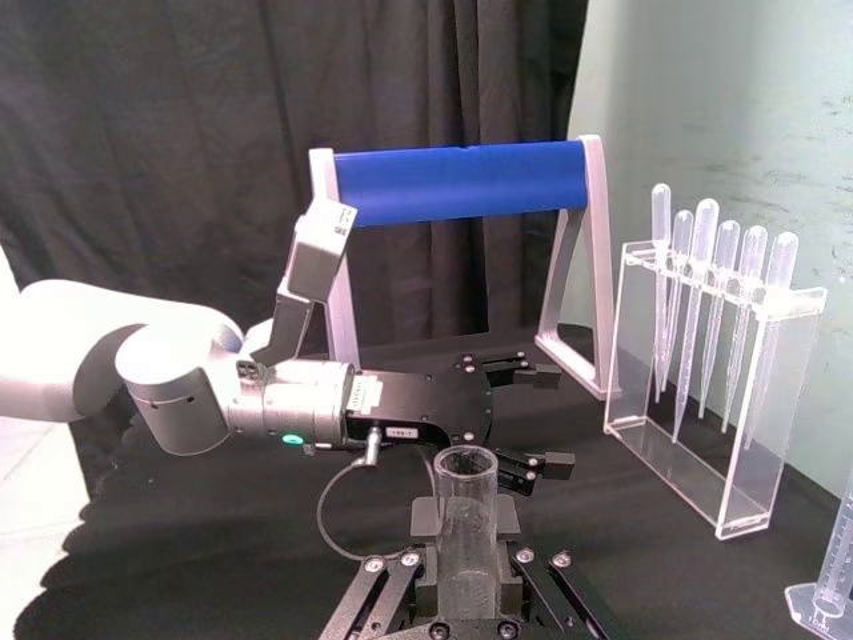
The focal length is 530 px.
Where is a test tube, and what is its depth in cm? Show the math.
Pixel: (469, 566)
Edges: (440, 532), (495, 532)
Apparent size = 495 - 440 = 55 px
Physical size ≈ 1.5 cm
Distance = focal length × physical size / apparent size = 530 × 1.5 / 55 = 14.5 cm
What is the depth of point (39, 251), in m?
1.072
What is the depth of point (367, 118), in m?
1.075
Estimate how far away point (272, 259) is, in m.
1.157
